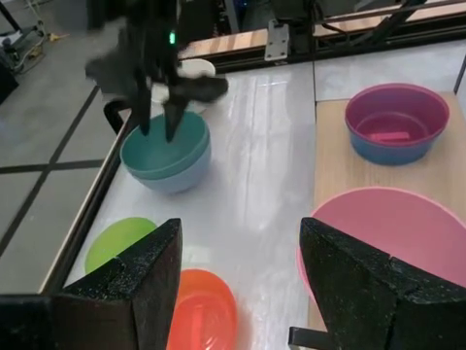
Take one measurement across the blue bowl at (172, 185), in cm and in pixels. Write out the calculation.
Actual size: about 10.4 cm
Opposite edges: (147, 187), (210, 161)
Size in pixels = sqrt((210 - 147)^2 + (187 - 161)^2) = 68 px
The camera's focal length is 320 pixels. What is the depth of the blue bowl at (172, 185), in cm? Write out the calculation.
Depth = focal length * actual size / size in pixels = 320 * 10.4 / 68 = 48.9 cm
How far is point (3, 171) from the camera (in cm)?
193.5
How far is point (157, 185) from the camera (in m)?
0.47
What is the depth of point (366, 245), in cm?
8.2
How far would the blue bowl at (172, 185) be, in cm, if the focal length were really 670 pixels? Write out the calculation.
Depth = focal length * actual size / size in pixels = 670 * 10.4 / 68 = 102.5 cm
